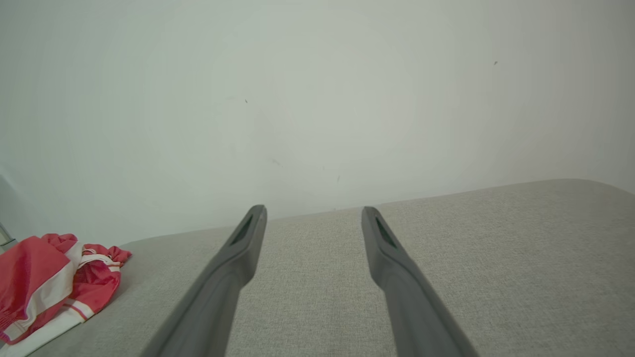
closest between the garment at [44, 282] and point [448, 127]:
garment at [44, 282]
distance the garment at [44, 282] to point [448, 127] (inches):
31.0
point [118, 264] → point [89, 15] length (inches):
25.8
dist point [461, 287] to point [195, 117] (inches):
27.1
